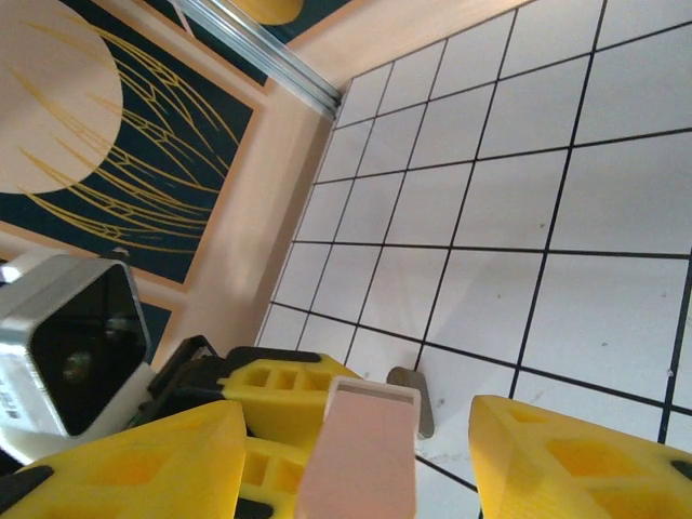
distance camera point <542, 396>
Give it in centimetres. Roughly 32.0 cm.
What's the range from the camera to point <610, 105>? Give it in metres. I'd say 0.363 m.
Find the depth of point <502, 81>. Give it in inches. Roughly 18.3 in from the viewpoint.
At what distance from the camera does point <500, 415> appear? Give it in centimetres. 7.8 cm from the camera.
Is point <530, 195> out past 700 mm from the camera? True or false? False.
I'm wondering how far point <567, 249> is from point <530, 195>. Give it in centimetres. Somewhere around 6.8 cm.
